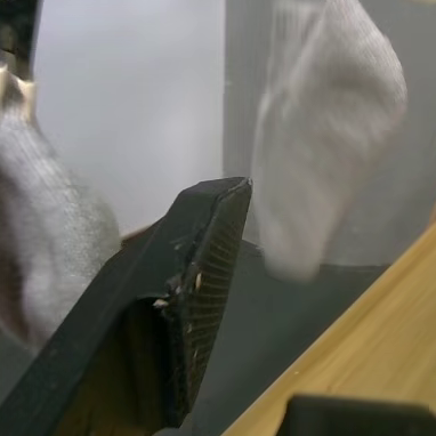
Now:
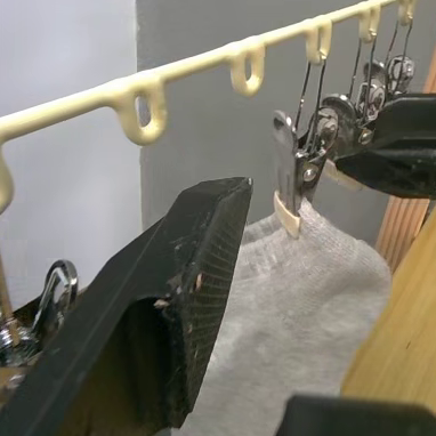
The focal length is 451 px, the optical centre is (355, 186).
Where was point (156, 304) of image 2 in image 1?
on the gripper
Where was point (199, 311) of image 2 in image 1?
on the gripper
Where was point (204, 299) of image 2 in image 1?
on the gripper
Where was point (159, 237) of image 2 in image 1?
on the gripper
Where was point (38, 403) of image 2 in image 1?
on the gripper
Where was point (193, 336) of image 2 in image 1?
on the gripper
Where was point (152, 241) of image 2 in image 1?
on the gripper
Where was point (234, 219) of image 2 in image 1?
on the gripper
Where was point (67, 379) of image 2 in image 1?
on the gripper
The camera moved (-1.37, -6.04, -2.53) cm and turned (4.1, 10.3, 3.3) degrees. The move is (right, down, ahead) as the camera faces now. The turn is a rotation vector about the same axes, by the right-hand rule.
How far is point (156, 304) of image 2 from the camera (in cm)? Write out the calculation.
In image 1: it moves with the camera, so can't triangulate
Estimated depth ≈ 6.1 cm
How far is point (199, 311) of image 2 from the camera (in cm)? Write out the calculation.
In image 1: it moves with the camera, so can't triangulate
Estimated depth ≈ 6.8 cm
